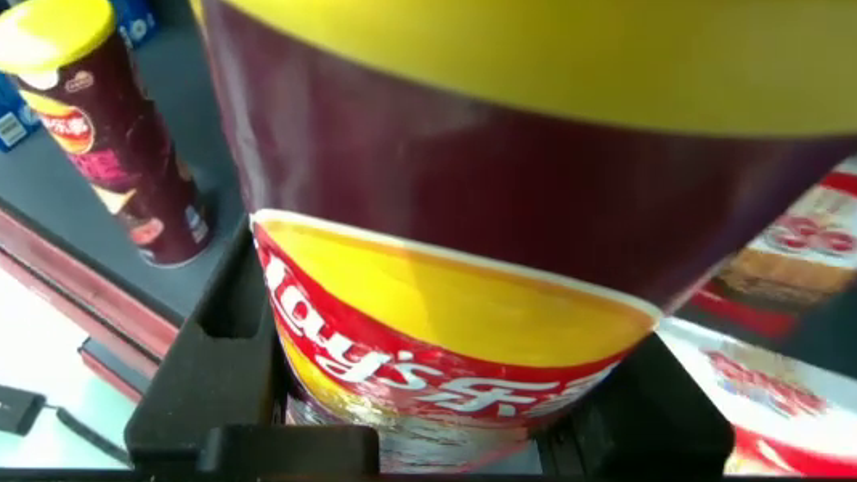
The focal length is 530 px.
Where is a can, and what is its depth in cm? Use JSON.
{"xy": [52, 42], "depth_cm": 26.4}
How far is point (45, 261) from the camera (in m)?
0.475
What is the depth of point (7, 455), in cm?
122.7
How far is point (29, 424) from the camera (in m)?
1.269
